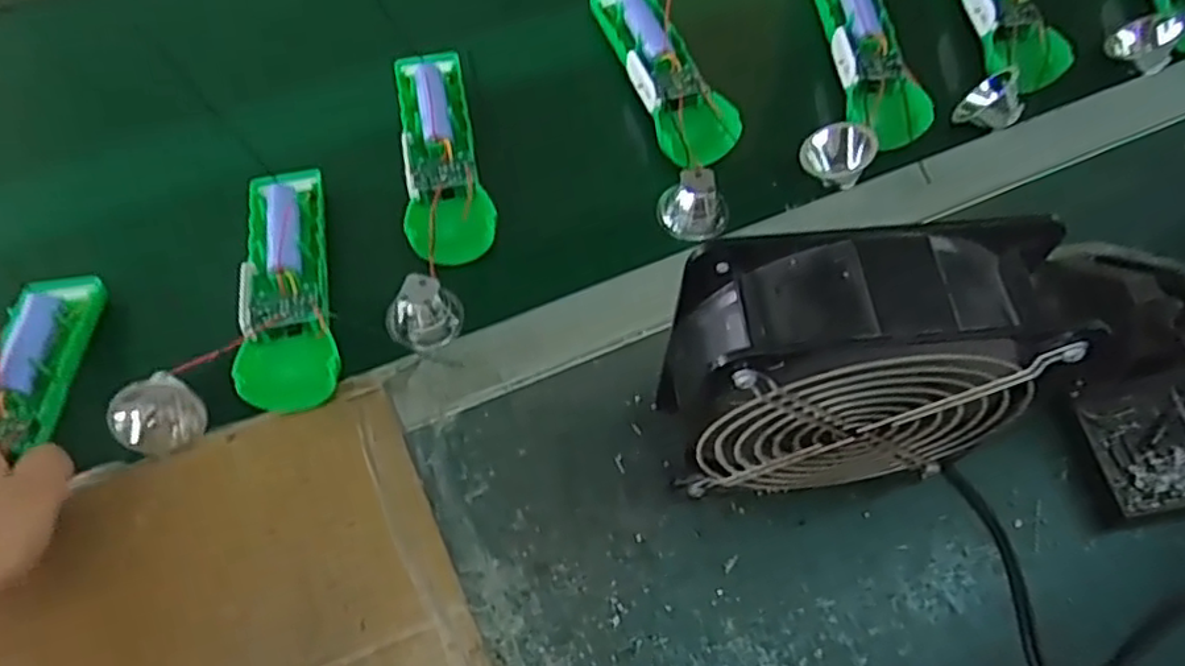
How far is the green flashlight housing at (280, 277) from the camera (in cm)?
43.5
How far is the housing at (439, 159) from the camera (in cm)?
48.7
